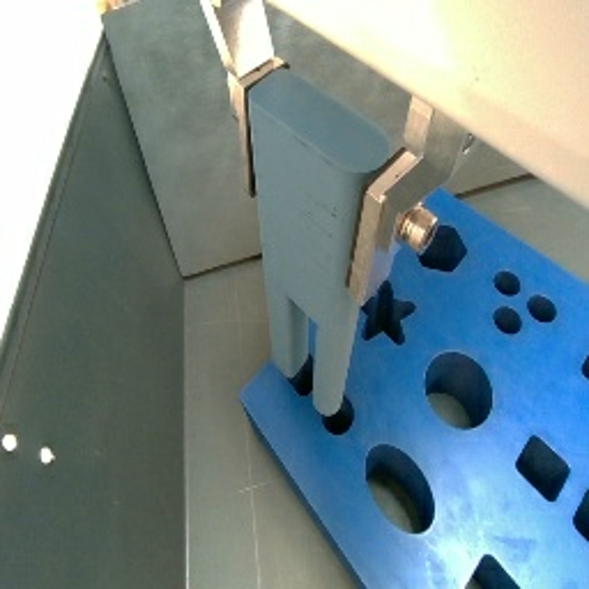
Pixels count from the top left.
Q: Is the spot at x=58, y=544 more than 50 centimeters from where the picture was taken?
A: No.
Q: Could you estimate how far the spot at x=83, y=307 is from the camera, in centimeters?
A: 24.6 centimeters.
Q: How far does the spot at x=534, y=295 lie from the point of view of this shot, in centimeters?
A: 26.6 centimeters.
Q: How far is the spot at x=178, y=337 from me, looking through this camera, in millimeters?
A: 347 millimeters.
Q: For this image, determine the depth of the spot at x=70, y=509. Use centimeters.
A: 19.7 centimeters.
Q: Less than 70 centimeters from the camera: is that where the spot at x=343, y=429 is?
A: Yes.
